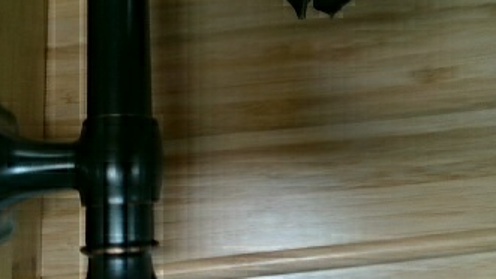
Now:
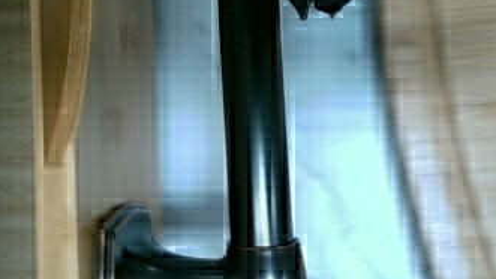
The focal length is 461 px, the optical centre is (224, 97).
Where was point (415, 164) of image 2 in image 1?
out of view
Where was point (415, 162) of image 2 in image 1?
out of view
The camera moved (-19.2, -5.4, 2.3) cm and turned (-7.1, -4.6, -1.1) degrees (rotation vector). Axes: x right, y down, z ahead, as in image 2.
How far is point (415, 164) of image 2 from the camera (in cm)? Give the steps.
Match in image 1: out of view, so can't triangulate
Depth ≈ 21.2 cm
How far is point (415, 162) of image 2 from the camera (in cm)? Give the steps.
Match in image 1: out of view, so can't triangulate
Depth ≈ 21.2 cm
